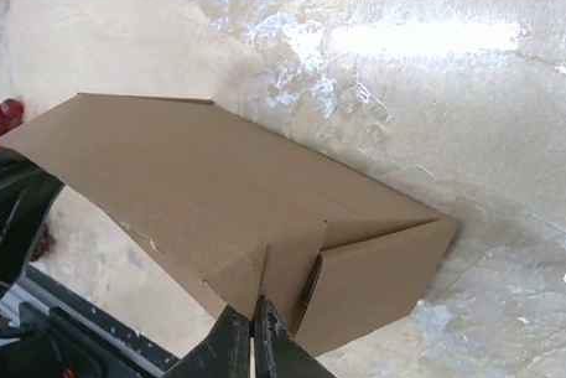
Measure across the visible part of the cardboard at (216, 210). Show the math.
True size ≈ 20.4 cm
Edges: (32, 121), (414, 305)
Size in the image = √((414 − 32)² + (305 − 121)²) = 424 px
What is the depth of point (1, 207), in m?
0.24
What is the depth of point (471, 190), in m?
0.22
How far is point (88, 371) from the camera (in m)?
0.51
